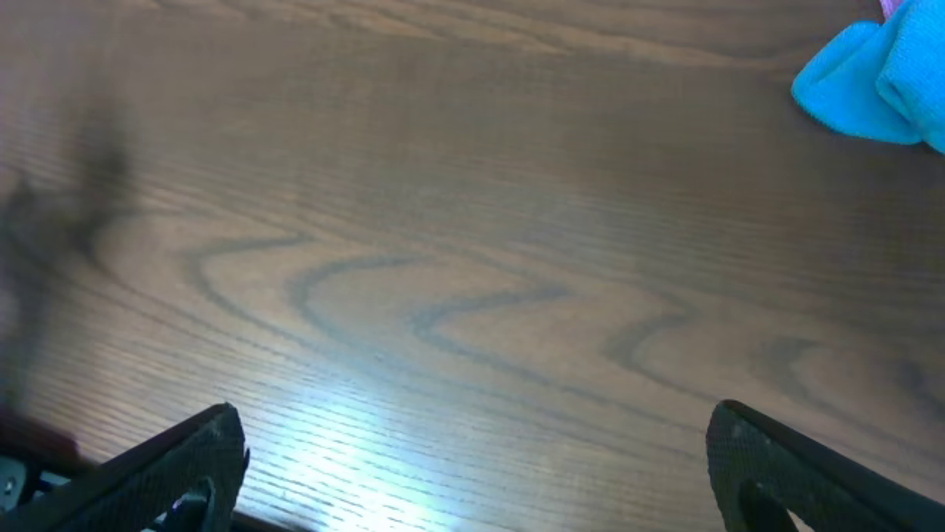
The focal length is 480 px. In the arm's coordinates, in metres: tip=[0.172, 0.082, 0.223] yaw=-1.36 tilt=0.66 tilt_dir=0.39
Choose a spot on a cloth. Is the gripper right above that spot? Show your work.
Cloth: at (867, 87)
Where the gripper would land: (519, 393)
Error right in the image ≈ 0.224 m
Error up in the image ≈ 0.188 m
Image right, in the arm's axes = (cos(yaw), sin(yaw)) = (cos(-1.36), sin(-1.36)) = (0.209, -0.978)
Image up, in the arm's axes = (-sin(yaw), cos(yaw)) = (0.978, 0.209)
Move = error right × image right + error up × image up = 0.224 × (0.209, -0.978) + 0.188 × (0.978, 0.209) = (0.231, -0.180) m
Goal = tip + move = (0.172, 0.082) + (0.231, -0.180) = (0.403, -0.098) m
Length of the move = √(0.231² + (-0.180)²) = 0.293 m
Lined up (within 0.02 m)? 0.293 ≥ 0.02, so no
